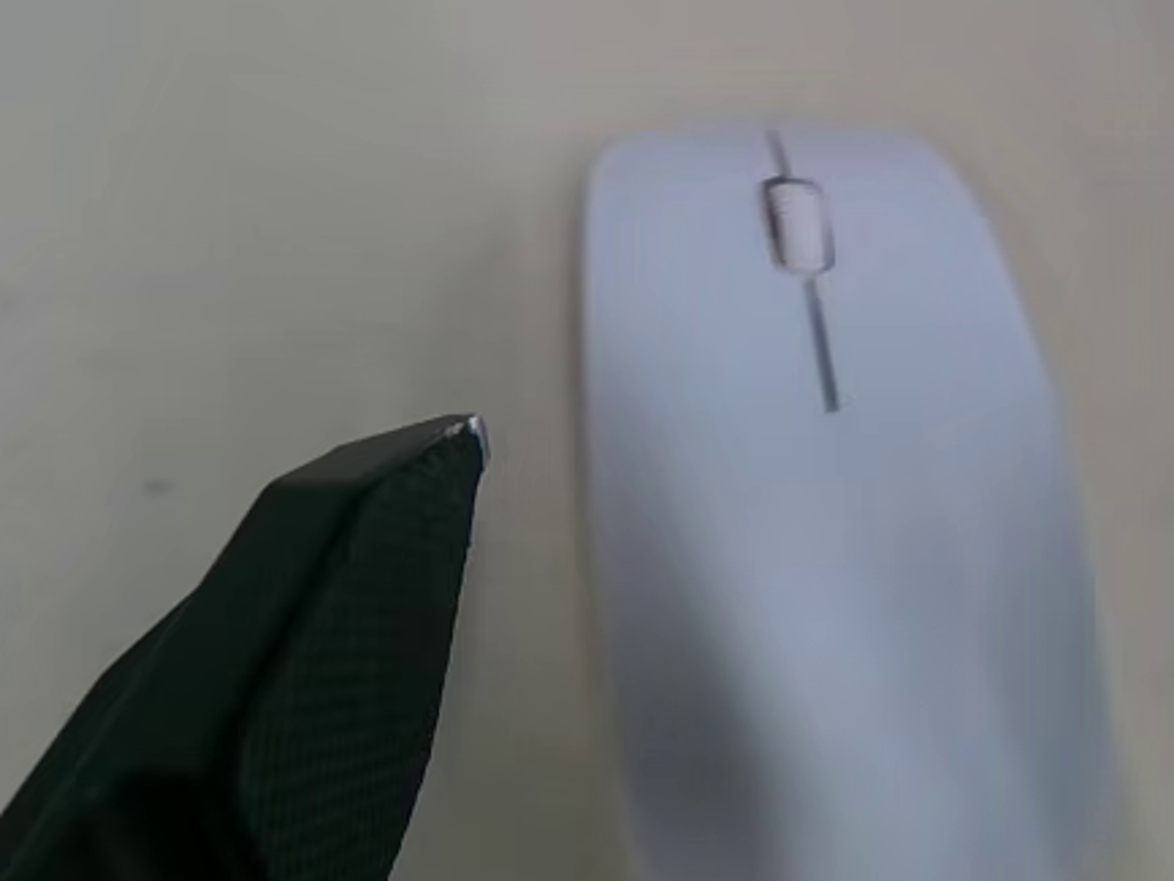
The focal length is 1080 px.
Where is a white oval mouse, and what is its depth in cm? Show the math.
Position in the image: (847, 578)
Edges: (598, 567), (1078, 515)
Span in the image = √((1078 − 598)² + (567 − 515)²) = 483 px
Real span ≈ 5.5 cm
Depth = focal length × real span / span in the image = 1080 × 5.5 / 483 = 12.3 cm
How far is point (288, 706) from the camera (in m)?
0.062
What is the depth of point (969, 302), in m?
0.135
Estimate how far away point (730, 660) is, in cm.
10.9
